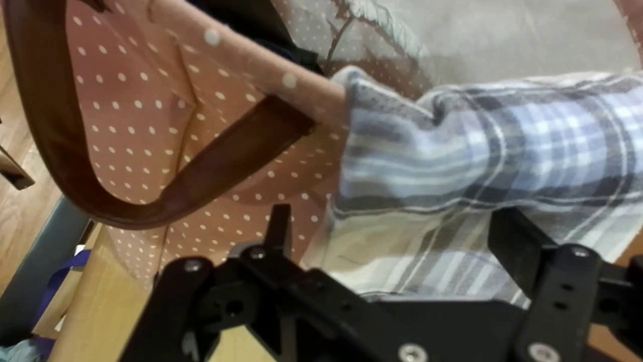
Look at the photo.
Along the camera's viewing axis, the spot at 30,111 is 145 mm out.
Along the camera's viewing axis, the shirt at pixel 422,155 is 116 mm out.
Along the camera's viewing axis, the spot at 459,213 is 137 mm out.
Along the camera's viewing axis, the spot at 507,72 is 324 mm out.
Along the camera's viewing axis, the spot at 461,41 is 362 mm out.
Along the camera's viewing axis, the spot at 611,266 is 117 mm out.
